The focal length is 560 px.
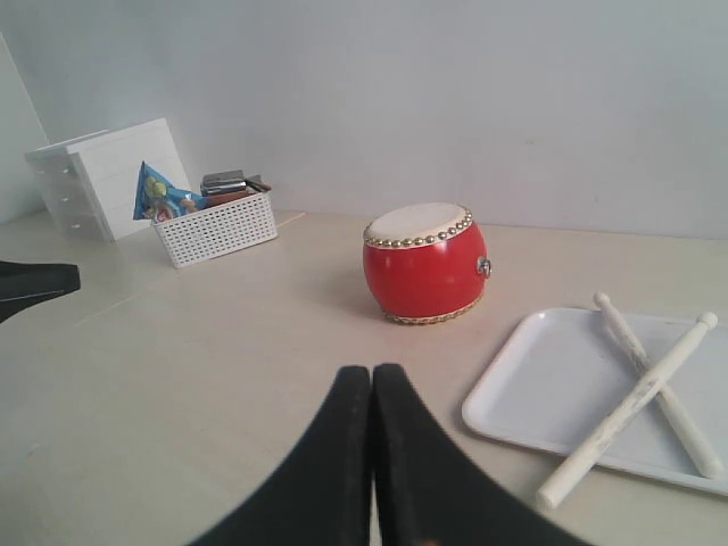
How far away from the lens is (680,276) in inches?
23.20

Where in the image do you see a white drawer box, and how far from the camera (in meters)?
(98, 172), 1.302 meters

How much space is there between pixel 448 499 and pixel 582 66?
2.250 feet

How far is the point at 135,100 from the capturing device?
1440 mm

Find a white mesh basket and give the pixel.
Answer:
[220, 225]

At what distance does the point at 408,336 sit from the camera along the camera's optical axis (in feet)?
1.97

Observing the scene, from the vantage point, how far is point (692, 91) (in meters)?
0.59

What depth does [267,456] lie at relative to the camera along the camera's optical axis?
1.546ft

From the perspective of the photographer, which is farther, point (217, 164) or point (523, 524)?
point (217, 164)

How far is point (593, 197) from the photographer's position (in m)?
0.72

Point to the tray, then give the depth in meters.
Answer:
(557, 382), 0.471 meters

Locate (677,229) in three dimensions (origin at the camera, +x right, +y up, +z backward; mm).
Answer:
(373, 25, -670)

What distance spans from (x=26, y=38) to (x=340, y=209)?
1314 millimetres

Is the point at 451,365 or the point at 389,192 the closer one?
the point at 451,365

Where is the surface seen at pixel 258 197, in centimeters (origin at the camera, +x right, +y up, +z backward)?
(-18.7, 9.6, -101.1)

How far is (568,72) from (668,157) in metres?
0.15

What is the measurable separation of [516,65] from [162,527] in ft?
2.07

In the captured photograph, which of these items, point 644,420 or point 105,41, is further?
point 105,41

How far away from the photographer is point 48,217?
1.81 metres

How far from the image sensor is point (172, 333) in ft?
2.45
